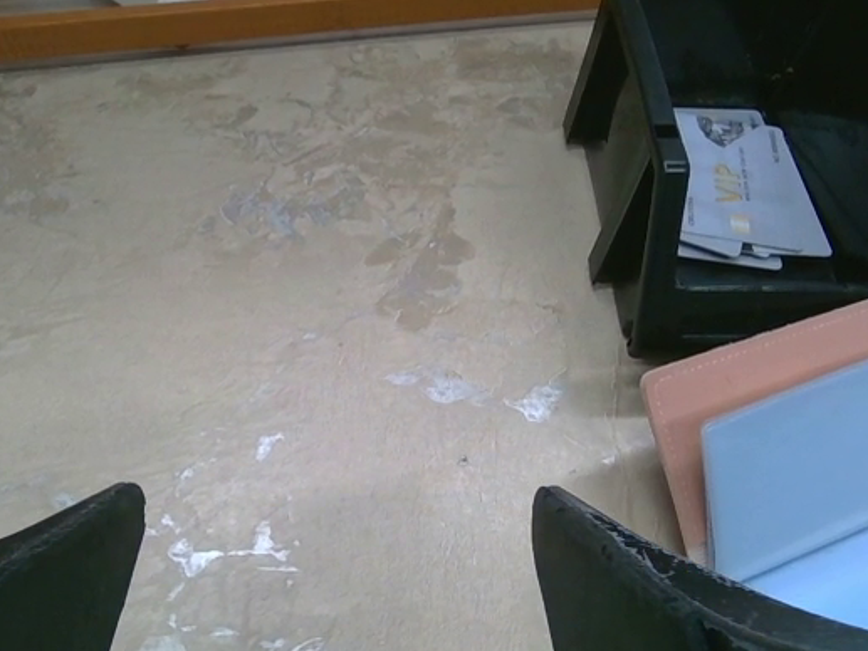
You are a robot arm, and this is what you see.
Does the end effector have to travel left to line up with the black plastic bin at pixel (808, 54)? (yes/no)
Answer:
no
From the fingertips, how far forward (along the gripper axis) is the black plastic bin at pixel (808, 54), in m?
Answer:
approximately 0.241 m
